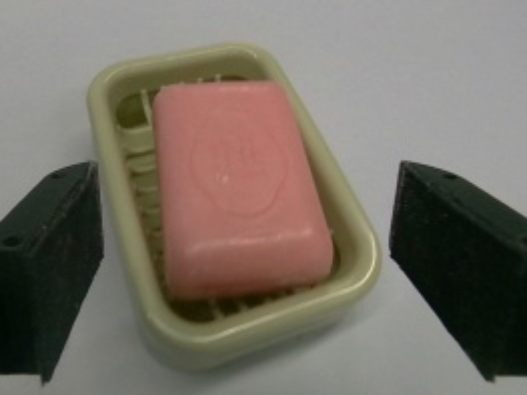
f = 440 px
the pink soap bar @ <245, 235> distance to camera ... 0.13 m
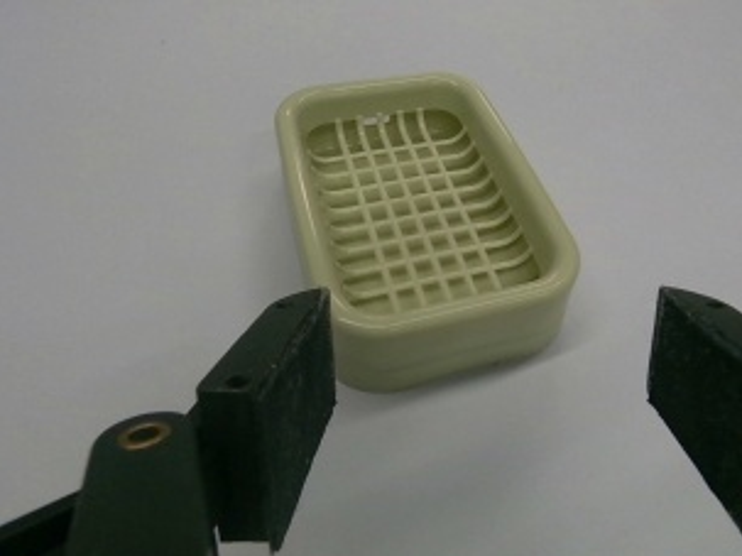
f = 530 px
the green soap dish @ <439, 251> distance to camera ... 0.19 m
